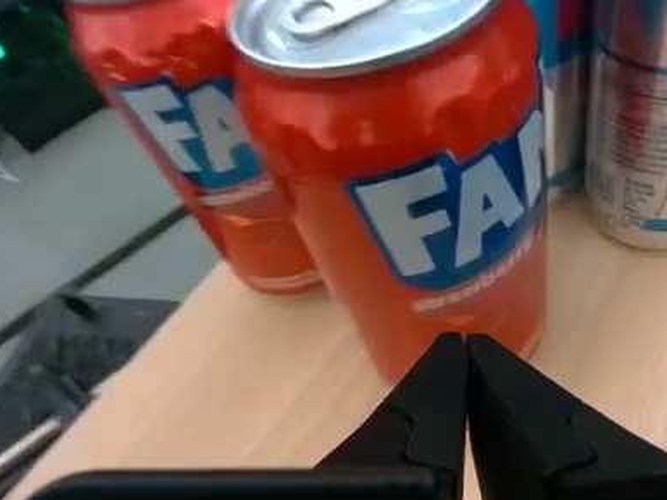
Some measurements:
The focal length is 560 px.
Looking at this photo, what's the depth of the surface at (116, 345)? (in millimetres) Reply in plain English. The surface at (116, 345) lies at roughly 752 millimetres from the camera.
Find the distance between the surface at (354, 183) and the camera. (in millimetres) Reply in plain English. The range from the camera to the surface at (354, 183) is 115 millimetres.
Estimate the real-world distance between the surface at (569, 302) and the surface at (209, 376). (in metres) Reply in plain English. Measured point to point, the surface at (569, 302) and the surface at (209, 376) are 0.143 metres apart.
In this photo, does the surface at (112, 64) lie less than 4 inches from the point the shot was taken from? no
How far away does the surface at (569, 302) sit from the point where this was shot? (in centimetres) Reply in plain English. Seen from the camera, the surface at (569, 302) lies at a depth of 19.7 centimetres.
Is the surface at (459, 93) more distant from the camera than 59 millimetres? yes
